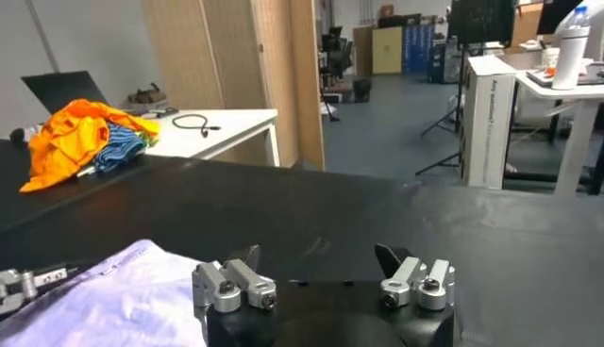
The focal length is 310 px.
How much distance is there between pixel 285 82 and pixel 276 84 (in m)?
0.154

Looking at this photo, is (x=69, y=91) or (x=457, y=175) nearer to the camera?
(x=69, y=91)

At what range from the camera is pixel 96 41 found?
3.415 m

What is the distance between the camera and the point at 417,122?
3.696 m

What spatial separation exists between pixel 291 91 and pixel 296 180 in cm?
190.3

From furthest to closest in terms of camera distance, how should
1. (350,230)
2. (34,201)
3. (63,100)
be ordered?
(63,100) > (34,201) > (350,230)

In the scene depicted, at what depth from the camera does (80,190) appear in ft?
2.435

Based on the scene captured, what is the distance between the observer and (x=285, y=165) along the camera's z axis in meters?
2.473

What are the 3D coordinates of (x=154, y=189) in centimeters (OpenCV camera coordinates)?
(-33.5, 2.3, 69.3)

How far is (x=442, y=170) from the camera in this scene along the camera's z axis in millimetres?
2422

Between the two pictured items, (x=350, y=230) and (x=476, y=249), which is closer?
(x=476, y=249)

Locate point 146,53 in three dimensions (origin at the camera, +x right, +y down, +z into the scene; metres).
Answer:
(-2.018, -1.611, 3.957)

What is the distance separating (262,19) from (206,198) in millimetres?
1697

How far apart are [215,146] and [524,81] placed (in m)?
1.219

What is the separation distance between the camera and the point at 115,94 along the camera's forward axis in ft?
11.992

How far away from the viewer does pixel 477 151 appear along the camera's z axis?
1.150 metres

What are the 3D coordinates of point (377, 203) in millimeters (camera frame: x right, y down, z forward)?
(124, 41, 523)

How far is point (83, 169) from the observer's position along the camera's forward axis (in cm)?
83.6

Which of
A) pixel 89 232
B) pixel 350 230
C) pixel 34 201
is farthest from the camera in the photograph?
pixel 34 201

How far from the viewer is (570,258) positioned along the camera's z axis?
36.0cm

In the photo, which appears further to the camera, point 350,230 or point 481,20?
point 481,20

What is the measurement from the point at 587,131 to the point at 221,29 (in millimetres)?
2067

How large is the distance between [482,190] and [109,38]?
4.266 metres
